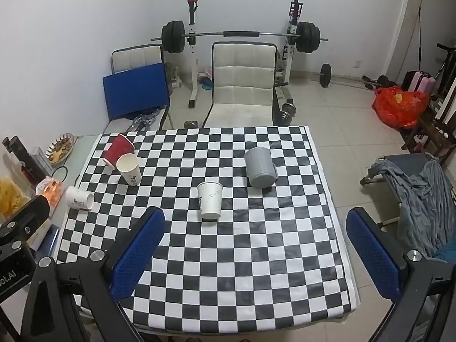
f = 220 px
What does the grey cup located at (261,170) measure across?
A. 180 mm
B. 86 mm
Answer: B.
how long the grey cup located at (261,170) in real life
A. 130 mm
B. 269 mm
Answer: A.
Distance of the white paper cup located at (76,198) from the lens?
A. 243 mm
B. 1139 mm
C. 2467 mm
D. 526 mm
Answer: D.
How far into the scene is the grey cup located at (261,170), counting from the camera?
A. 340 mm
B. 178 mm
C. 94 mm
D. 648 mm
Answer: D.
